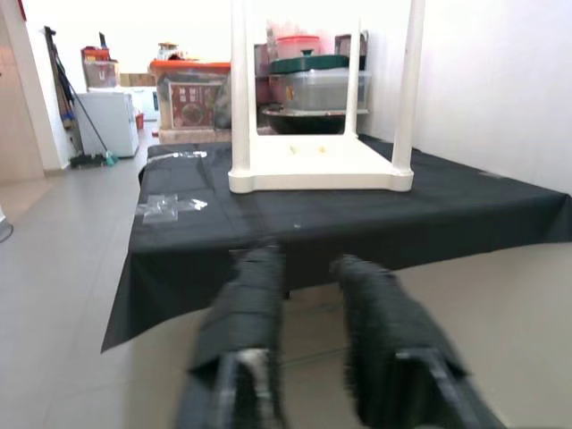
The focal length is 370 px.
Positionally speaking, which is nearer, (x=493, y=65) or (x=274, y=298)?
(x=274, y=298)

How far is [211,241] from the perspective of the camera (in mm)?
498

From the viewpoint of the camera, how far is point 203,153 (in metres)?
1.03

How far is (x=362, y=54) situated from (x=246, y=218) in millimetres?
1056

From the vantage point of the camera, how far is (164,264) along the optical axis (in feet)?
1.54

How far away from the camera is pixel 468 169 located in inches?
35.66

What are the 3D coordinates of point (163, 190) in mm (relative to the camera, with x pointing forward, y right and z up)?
(718, -250, 44)

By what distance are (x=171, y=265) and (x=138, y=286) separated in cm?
4.7

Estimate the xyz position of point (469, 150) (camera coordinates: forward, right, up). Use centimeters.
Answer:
(94.8, 46.4, 16.2)

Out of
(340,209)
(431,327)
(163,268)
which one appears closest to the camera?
(431,327)

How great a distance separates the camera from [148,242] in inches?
19.23

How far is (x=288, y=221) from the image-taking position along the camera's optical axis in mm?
572

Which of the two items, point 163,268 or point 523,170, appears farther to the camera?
point 523,170

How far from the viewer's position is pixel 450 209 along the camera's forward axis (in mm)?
627

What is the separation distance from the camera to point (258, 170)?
741 millimetres

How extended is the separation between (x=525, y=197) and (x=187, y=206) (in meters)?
0.62

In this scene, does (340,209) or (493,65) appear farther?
(493,65)

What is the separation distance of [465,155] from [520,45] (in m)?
0.27

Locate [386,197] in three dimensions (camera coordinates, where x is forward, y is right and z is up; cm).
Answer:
(69.4, 18.2, 3.0)

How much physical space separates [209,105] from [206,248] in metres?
1.20

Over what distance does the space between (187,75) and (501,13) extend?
1122 millimetres

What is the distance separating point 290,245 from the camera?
20.59 inches

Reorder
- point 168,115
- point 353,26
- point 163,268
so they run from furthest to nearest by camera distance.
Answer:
point 168,115, point 353,26, point 163,268
